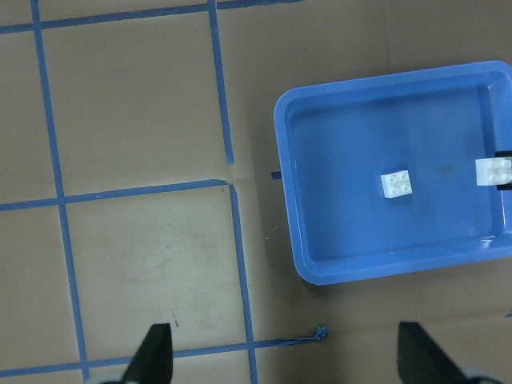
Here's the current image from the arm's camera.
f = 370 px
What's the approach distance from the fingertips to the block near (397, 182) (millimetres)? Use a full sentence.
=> In the gripper's forward direction, the gap from the tips to the block near (397, 182) measures 346 mm.
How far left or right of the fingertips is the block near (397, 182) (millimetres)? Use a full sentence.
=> The left/right displacement of the block near (397, 182) relative to the tool tip is 175 mm right.
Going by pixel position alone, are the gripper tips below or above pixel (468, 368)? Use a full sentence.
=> The gripper tips appear above pixel (468, 368) in the image.
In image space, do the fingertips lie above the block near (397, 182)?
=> No.
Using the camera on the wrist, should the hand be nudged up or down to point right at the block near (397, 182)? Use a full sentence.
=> For the jaws to point directly at the block near (397, 182), the camera frame direction is up.
